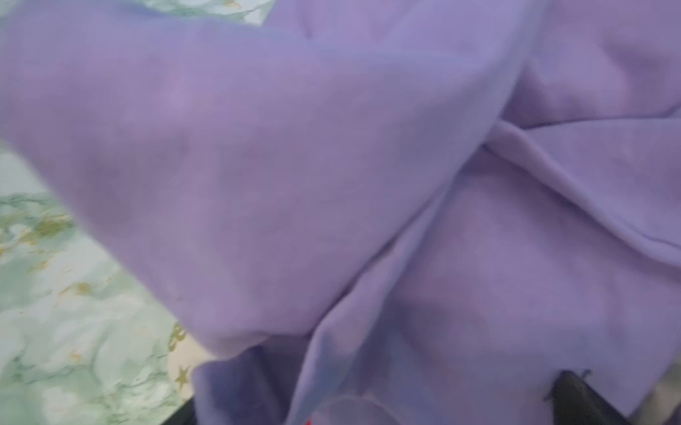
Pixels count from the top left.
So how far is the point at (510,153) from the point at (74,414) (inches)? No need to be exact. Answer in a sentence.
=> A straight line from the point at (510,153) to the point at (74,414) would be 11 in long.
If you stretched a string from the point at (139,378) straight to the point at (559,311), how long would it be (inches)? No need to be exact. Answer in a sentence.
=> distance from the point at (139,378) to the point at (559,311) is roughly 9 in
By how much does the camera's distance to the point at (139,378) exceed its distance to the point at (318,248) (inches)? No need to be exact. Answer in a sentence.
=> Subtracting the depth of the point at (318,248) from that of the point at (139,378) gives 6 in.
